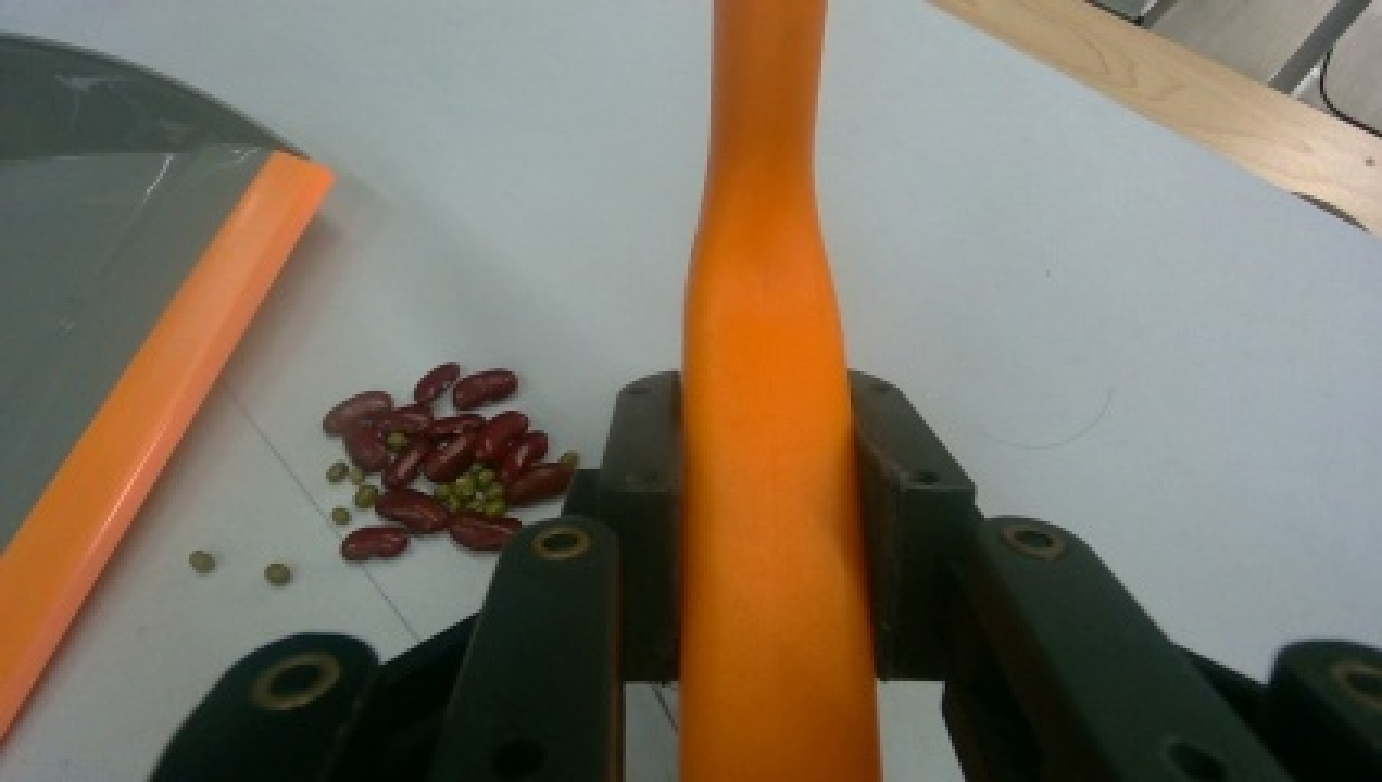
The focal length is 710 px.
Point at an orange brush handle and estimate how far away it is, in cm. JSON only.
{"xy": [780, 708], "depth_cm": 7.2}
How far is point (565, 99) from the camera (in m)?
0.25
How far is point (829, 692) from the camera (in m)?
0.07
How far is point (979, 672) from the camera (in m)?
0.07
